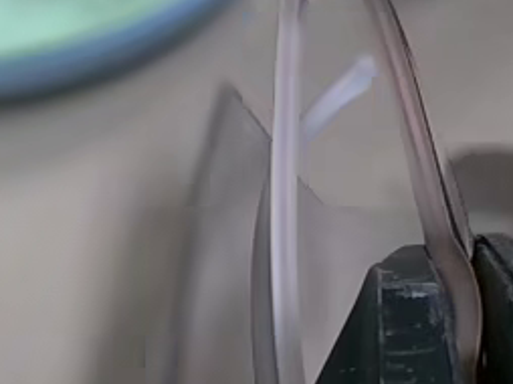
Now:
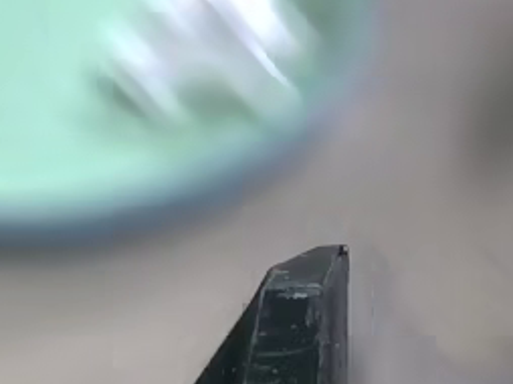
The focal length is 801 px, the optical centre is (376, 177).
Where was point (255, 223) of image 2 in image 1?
[180, 72]
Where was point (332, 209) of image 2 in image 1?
[256, 57]
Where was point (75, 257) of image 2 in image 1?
[2, 111]
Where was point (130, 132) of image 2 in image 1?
out of view
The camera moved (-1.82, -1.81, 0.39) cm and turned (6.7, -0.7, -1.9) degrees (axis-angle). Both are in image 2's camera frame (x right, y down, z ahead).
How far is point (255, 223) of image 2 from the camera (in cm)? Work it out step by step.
Same point in image 1: (180, 72)
Lens distortion: small
Corrected for the turn = (180, 72) rotated by (-6.7, 0.7, 1.9) degrees = (194, 160)
Disparity in y = 160 - 223 = -63 px
Pixels from centre = 160 - 177 = -17 px
Depth = (focal length * move down - pixels from centre * move ahead) / disparity = (801 * (-1.81) - (-17) * 0.39) / (-63) = (-1449.81 - (-6.63)) / (-63) = -1443.18 / (-63) = 22.9 cm
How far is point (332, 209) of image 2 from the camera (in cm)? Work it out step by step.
Same point in image 1: (256, 57)
Lens distortion: small
Corrected for the turn = (256, 57) rotated by (-6.7, 0.7, 1.9) degrees = (270, 148)
Disparity in x = 270 - 332 = -62 px
Pixels from centre = 270 - 376 = -106 px
Depth = (focal length * move right - pixels from centre * move ahead) / disparity = (801 * (-1.82) - (-106) * 0.39) / (-62) = (-1457.82 - (-41.34)) / (-62) = -1416.48 / (-62) = 22.8 cm
